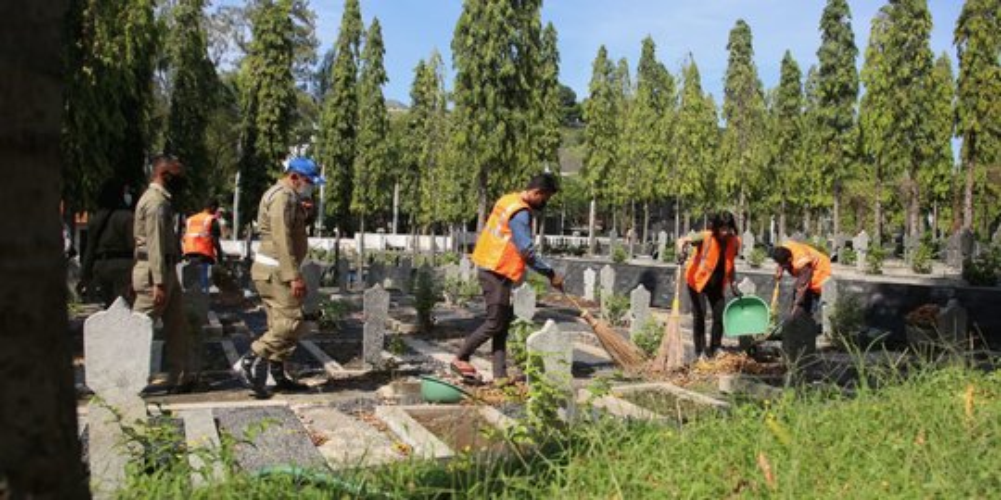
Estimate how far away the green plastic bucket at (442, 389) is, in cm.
596.5
